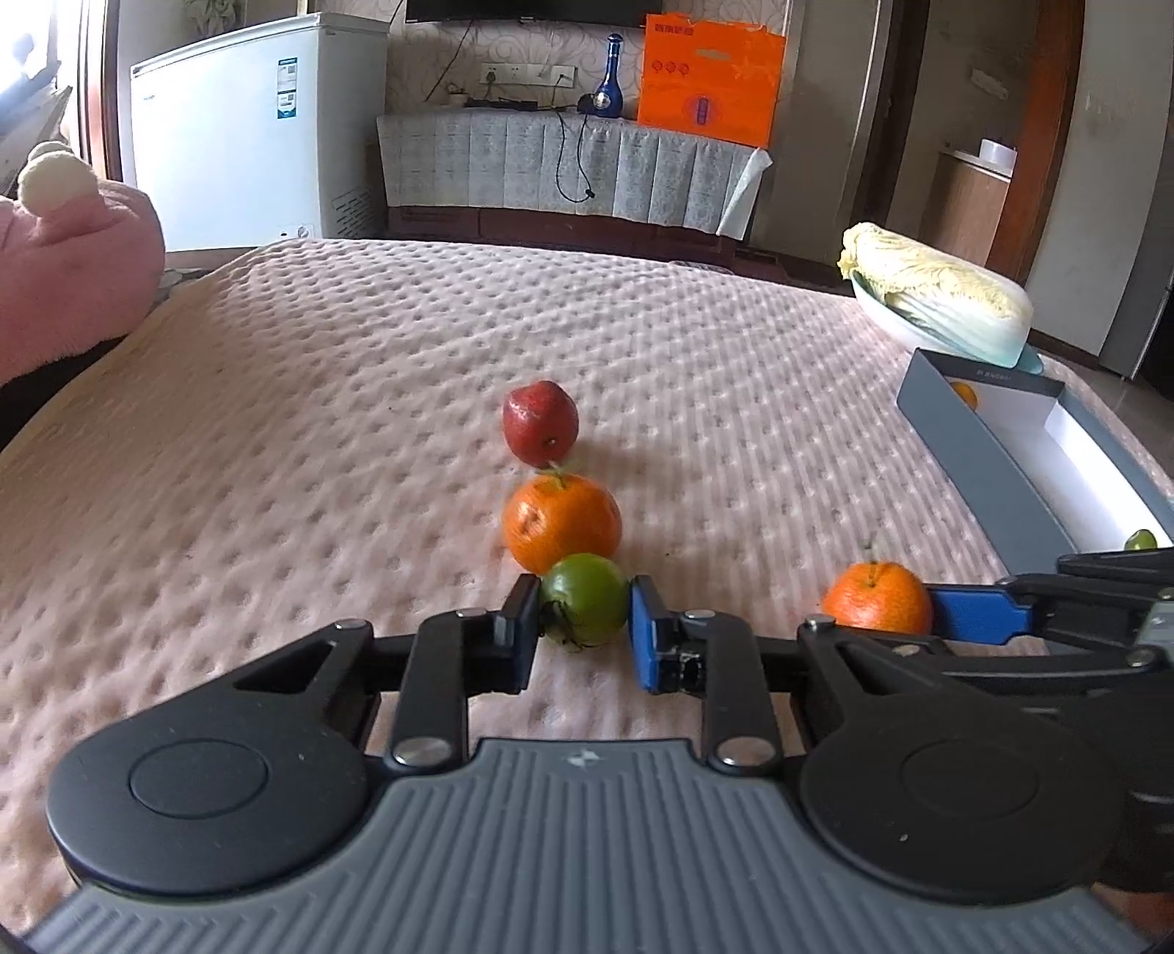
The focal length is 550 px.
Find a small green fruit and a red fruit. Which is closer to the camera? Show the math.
Small green fruit: pixel (585, 604), depth ≈ 14.5 cm
Red fruit: pixel (540, 423), depth ≈ 22.3 cm
Comparison: 14.5 < 22.3
Closer to the camera: small green fruit
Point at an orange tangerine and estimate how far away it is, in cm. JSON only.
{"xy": [562, 522], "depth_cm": 17.4}
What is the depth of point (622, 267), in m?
0.449
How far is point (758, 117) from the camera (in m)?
1.340
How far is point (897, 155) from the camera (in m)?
2.597
